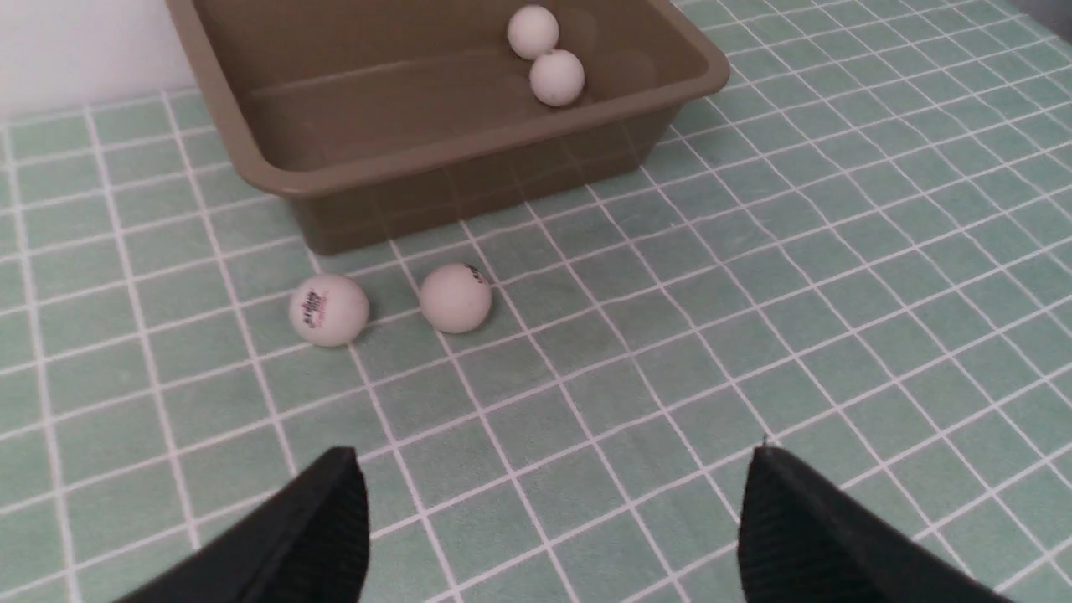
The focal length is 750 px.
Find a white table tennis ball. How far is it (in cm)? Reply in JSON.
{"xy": [329, 302], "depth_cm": 38.5}
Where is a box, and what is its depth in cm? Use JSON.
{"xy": [385, 124], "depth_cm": 53.2}
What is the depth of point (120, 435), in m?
0.36
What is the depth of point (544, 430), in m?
0.40
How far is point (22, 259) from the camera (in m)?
0.42
